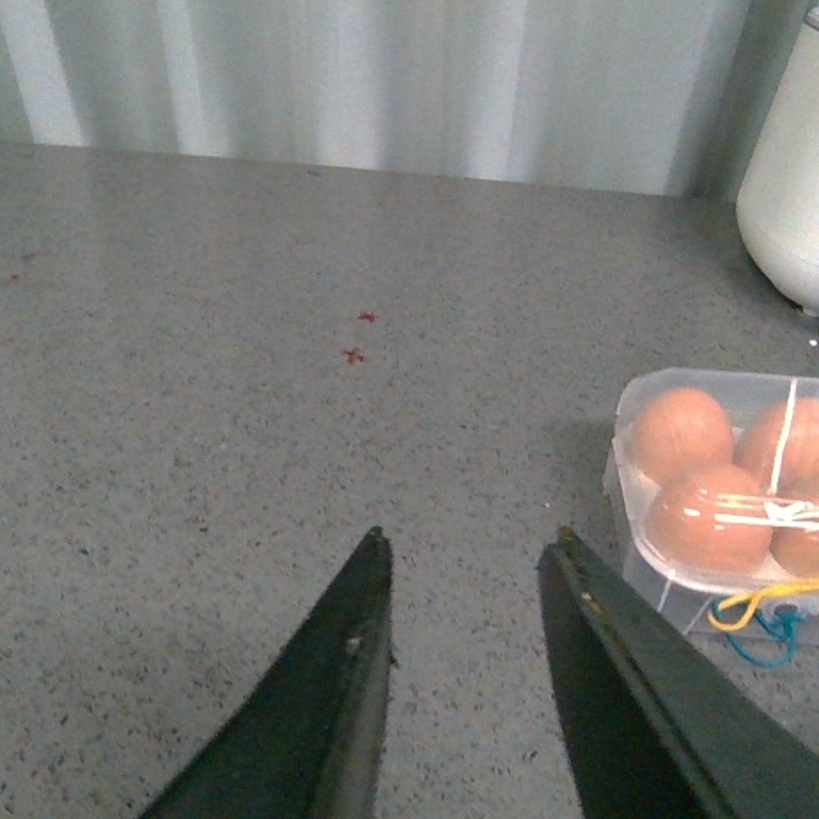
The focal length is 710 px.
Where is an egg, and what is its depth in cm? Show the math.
Pixel: (679, 433)
Opposite edges: (629, 449), (727, 417)
Span in pixels = sqrt((727 - 629)^2 + (449 - 417)^2) = 103 px
Real span: about 4.1 cm
Depth = focal length * real span / span in pixels = 710 * 4.1 / 103 = 28.3 cm
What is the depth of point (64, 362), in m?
0.398
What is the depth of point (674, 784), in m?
0.063
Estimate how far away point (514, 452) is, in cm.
35.2
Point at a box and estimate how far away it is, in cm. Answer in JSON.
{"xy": [798, 483], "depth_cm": 27.1}
